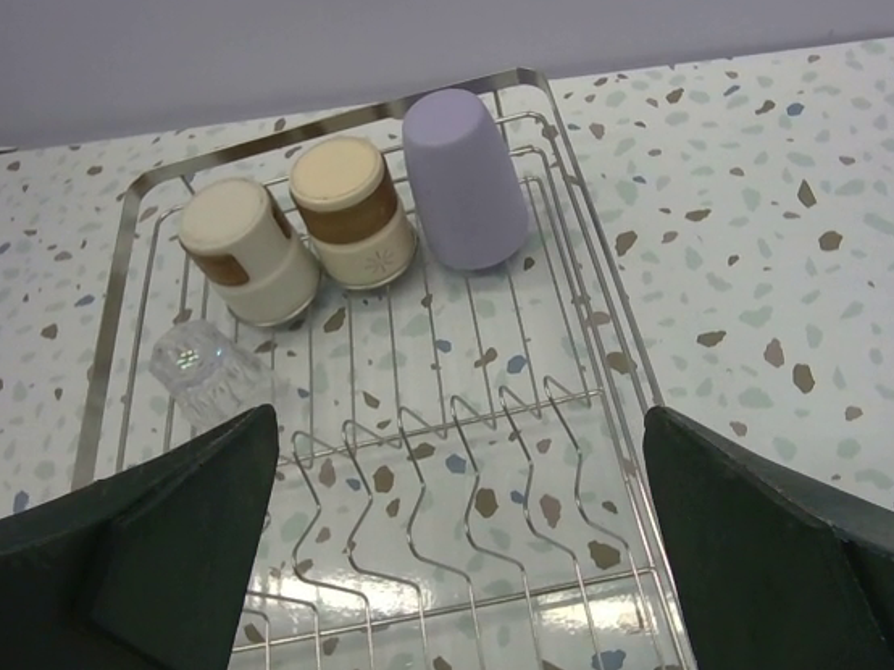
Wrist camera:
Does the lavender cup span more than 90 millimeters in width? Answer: no
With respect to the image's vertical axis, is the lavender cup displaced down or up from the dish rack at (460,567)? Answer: up
